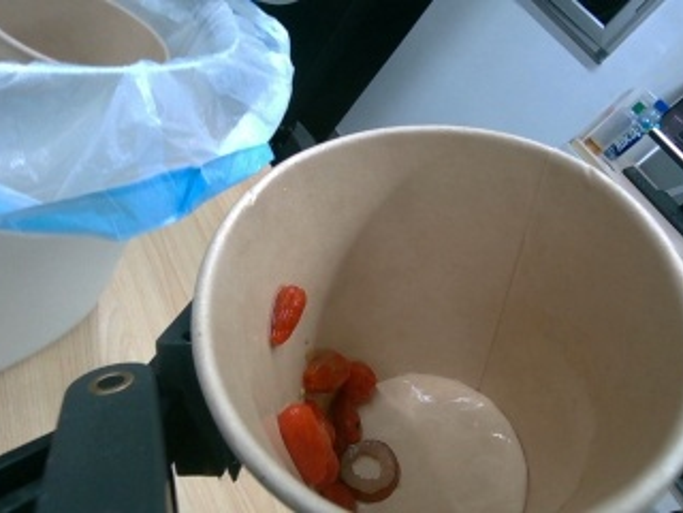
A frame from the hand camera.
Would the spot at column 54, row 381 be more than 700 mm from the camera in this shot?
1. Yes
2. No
2. No
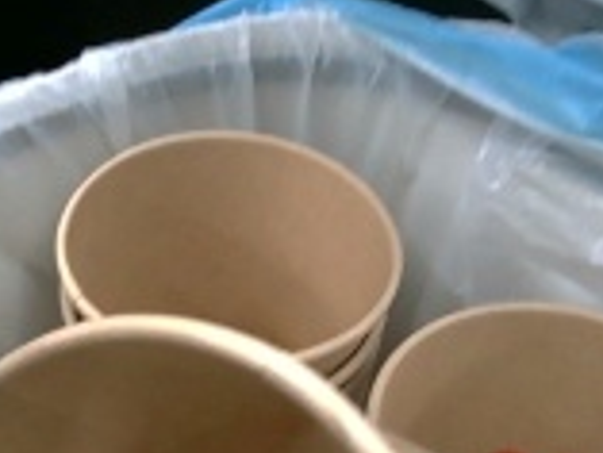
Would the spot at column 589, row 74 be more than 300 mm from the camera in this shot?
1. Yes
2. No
2. No
